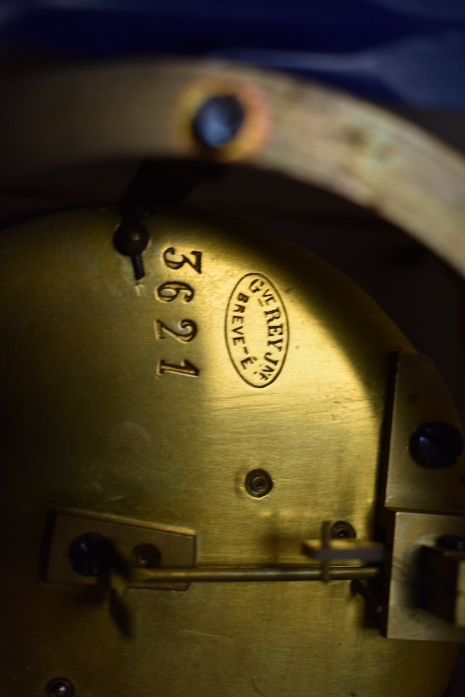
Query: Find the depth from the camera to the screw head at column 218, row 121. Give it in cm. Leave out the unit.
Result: 13.5
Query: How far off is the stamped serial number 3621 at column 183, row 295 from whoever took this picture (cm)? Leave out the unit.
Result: 16.4
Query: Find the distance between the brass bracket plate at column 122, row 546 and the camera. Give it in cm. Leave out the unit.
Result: 16.0
